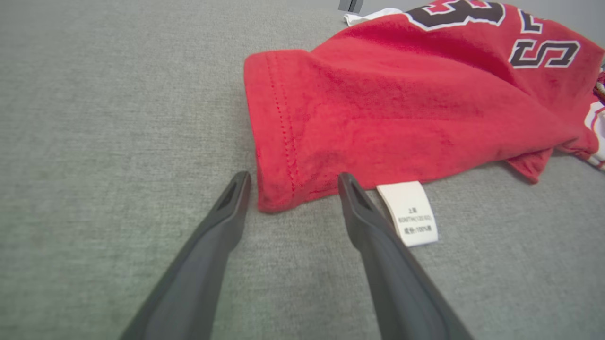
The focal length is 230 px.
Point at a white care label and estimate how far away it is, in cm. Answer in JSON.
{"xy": [409, 212], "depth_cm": 11.4}
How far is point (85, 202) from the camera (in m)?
0.093
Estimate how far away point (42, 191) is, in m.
0.092
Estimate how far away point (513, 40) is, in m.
0.175
